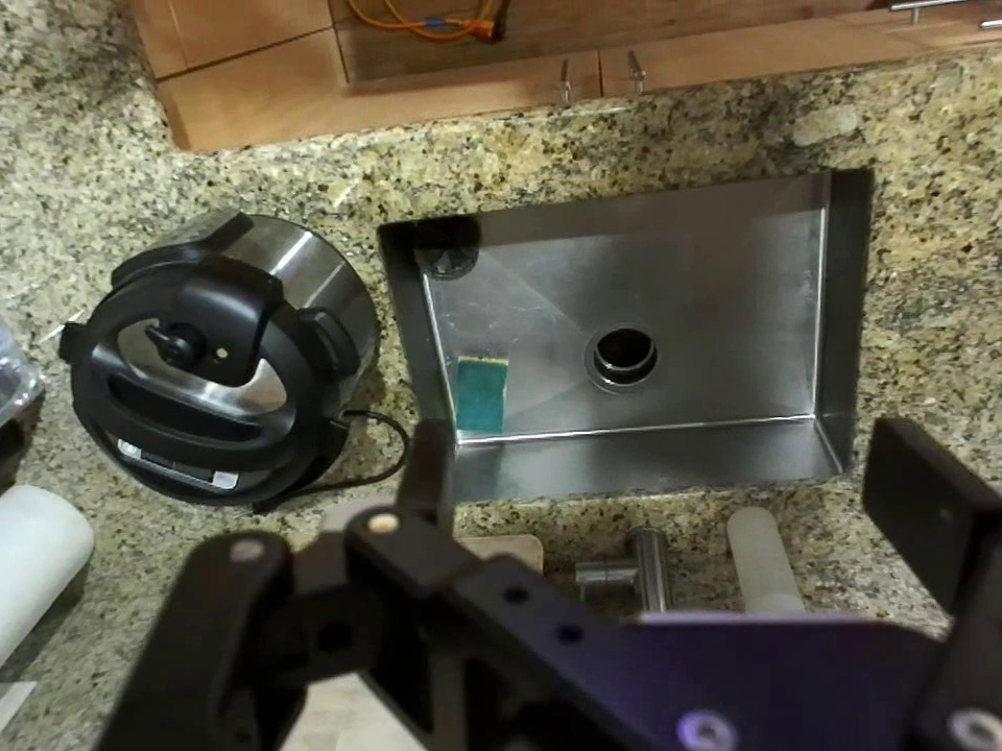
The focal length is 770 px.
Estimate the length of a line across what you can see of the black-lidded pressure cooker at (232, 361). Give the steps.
Real span: about 28.3 cm
Opposite edges: (103, 454), (354, 274)
Span in the image = sqrt((354 - 103)^2 + (454 - 274)^2) = 309 px
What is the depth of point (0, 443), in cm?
94.3
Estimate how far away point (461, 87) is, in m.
1.122
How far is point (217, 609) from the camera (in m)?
0.094
